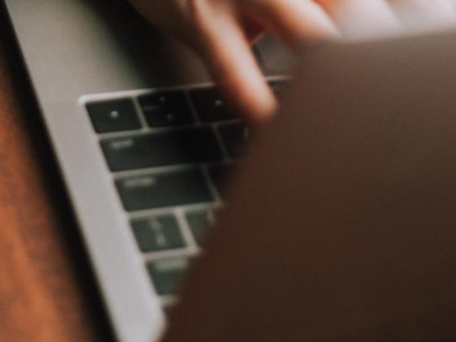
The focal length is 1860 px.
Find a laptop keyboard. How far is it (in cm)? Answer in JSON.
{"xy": [167, 167], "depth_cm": 68.9}
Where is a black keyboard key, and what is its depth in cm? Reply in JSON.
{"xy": [160, 149], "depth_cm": 69.7}
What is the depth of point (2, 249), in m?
0.66
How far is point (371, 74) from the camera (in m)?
0.51
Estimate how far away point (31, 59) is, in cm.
72.8
